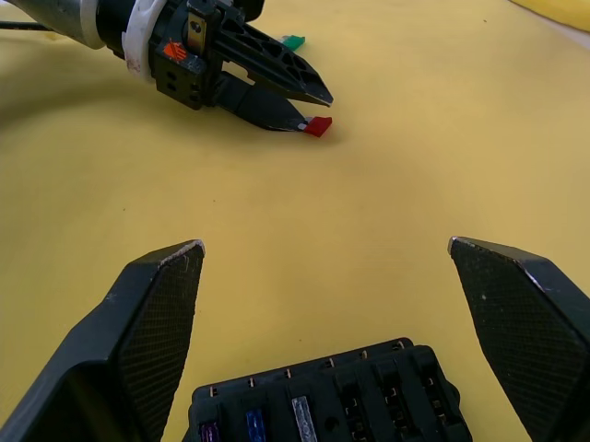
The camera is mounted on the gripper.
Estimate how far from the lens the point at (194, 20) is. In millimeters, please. Roughly 189 mm.
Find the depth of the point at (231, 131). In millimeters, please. Roughly 239 mm.
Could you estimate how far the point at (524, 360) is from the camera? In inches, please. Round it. Roughly 3 in.
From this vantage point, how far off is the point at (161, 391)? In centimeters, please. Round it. Roughly 7 cm.
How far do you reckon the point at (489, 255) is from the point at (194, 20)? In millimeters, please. Roughly 183 mm.
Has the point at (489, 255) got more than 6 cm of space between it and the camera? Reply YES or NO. YES.
